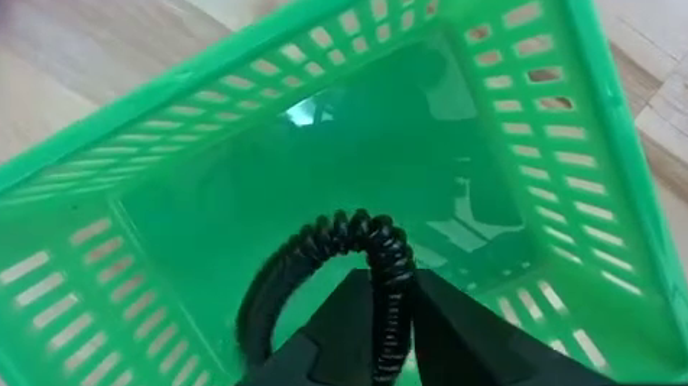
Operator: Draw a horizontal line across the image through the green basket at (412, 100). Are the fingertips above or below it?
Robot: In the image, the fingertips are below the green basket at (412, 100).
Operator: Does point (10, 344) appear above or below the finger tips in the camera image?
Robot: In the camera image, point (10, 344) is below the finger tips.
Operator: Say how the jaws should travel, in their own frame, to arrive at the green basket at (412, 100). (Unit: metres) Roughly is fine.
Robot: Measured from the fingertips in the gripper frame, the green basket lies 0.01 m to the right, 0.04 m up and 0.05 m forward.
